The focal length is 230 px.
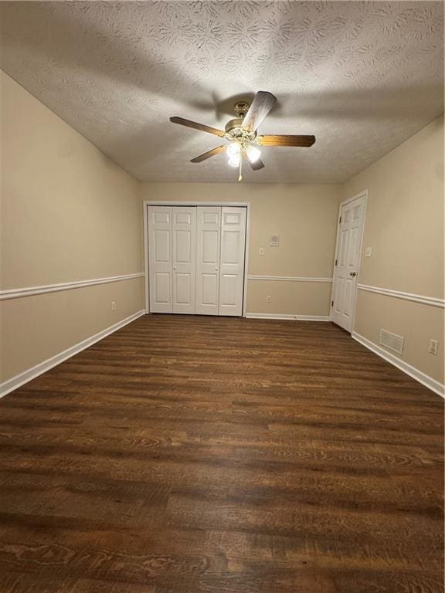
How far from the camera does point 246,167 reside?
334cm

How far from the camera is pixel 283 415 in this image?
65.7 inches

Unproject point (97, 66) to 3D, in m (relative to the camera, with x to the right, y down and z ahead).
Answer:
(-0.86, -1.59, 1.61)

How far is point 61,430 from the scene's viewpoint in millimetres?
1463

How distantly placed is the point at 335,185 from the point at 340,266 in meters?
1.38

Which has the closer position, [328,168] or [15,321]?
[15,321]

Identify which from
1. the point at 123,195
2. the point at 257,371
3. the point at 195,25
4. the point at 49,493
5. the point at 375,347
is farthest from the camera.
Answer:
the point at 123,195

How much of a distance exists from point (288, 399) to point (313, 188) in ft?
11.6

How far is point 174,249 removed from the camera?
4.25 m

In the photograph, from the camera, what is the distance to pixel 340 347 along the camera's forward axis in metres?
3.02

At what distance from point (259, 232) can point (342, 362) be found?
251 cm

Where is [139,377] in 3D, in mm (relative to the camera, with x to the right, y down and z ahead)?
(-763, 742, 2137)

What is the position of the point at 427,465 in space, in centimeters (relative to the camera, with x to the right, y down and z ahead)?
(112, 93, 127)

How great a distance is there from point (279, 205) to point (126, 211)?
8.34ft

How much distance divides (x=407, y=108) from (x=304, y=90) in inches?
36.8

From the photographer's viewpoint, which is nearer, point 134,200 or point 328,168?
point 328,168

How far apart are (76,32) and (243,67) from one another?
1.01 metres

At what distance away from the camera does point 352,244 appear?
3.52 m

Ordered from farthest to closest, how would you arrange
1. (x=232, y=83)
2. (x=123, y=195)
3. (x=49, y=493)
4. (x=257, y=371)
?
1. (x=123, y=195)
2. (x=257, y=371)
3. (x=232, y=83)
4. (x=49, y=493)

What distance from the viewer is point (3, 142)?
1738 millimetres

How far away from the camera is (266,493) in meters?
1.11

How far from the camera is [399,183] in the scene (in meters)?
2.56

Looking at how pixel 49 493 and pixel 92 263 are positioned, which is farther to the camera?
pixel 92 263
